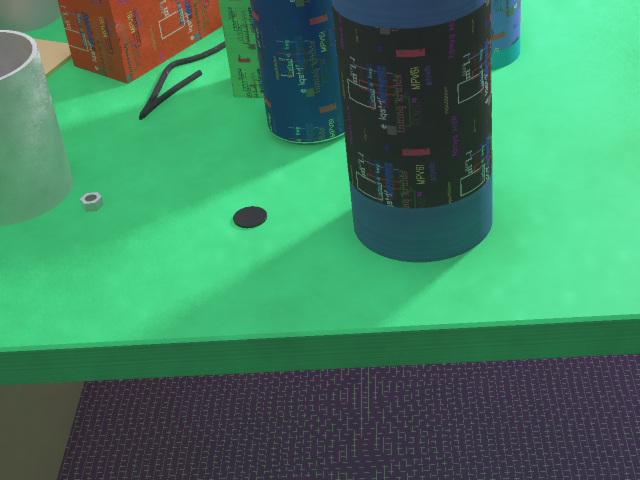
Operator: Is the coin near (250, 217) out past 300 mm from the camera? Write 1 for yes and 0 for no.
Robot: 1
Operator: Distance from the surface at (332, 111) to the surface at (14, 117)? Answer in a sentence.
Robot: The distance of the surface at (14, 117) from the surface at (332, 111) is about 214 mm.
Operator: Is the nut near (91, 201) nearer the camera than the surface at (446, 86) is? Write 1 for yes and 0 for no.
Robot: 0
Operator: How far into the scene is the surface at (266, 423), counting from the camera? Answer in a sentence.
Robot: The camera is separated from the surface at (266, 423) by 1536 mm.
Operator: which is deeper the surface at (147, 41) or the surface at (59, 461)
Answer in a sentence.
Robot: Of the surface at (147, 41) and the surface at (59, 461), the one sitting further away is the surface at (59, 461).
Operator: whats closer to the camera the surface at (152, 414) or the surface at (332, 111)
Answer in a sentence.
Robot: Comparing the surface at (152, 414) and the surface at (332, 111), the smaller distance from the camera belongs to the surface at (332, 111).
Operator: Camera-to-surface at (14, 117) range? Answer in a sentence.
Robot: The surface at (14, 117) sits 725 mm from the camera.
